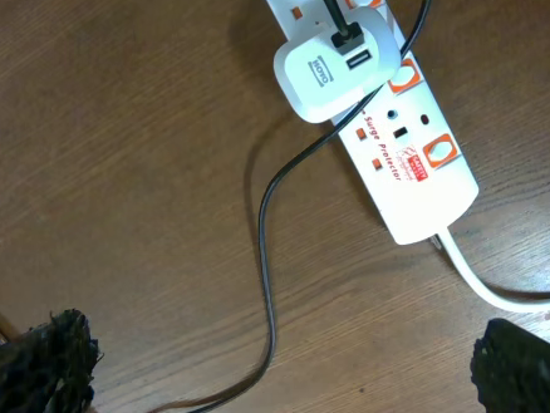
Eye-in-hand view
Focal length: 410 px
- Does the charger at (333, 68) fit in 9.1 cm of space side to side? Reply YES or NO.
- YES
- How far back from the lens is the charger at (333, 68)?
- 22.7 cm
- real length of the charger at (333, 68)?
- 6.8 cm
